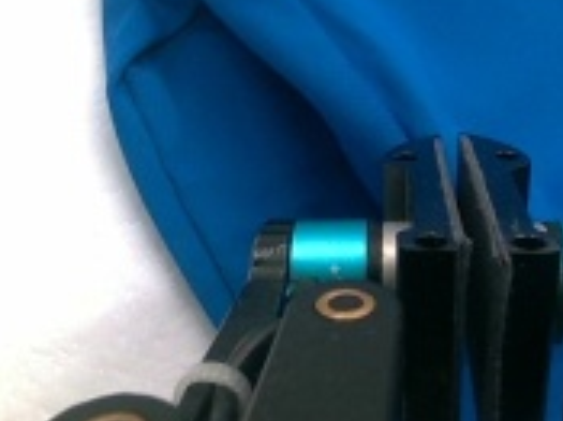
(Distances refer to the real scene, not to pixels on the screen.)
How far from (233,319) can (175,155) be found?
0.036 m

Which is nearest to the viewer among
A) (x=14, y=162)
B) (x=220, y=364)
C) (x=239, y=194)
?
(x=220, y=364)

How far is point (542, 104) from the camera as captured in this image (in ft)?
0.418

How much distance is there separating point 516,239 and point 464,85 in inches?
2.15

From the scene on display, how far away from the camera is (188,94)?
11.7 cm

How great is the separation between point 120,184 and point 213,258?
1.14 inches

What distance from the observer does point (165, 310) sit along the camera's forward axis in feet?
0.392

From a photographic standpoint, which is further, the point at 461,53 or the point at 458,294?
the point at 461,53

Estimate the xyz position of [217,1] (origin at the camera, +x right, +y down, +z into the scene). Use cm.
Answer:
(-1.0, -3.5, 11.8)

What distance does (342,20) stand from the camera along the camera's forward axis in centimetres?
12.0

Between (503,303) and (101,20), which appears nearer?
(503,303)

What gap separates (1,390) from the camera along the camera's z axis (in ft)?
0.373

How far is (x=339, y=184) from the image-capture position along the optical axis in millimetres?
114

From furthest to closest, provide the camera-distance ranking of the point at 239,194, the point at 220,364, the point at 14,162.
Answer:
the point at 14,162, the point at 239,194, the point at 220,364

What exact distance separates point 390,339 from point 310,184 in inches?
1.91

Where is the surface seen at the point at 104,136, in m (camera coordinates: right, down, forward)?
(-0.031, -0.013, 0.130)

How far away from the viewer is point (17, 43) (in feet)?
0.457

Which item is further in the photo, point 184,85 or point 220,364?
point 184,85

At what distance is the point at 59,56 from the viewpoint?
5.45 inches

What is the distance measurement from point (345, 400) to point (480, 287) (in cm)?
3.2

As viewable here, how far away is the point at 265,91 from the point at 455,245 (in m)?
0.052

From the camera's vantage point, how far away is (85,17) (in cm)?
14.2

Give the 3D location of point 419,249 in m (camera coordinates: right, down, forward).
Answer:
(0.016, 0.004, 0.080)
